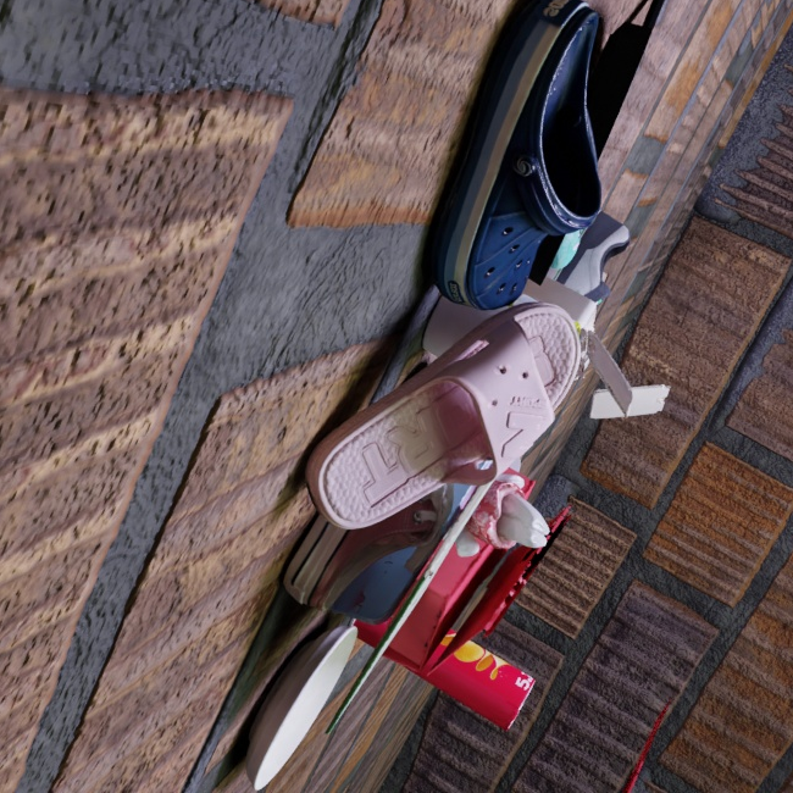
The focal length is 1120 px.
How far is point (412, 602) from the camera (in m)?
0.965
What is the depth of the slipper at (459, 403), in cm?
80.5
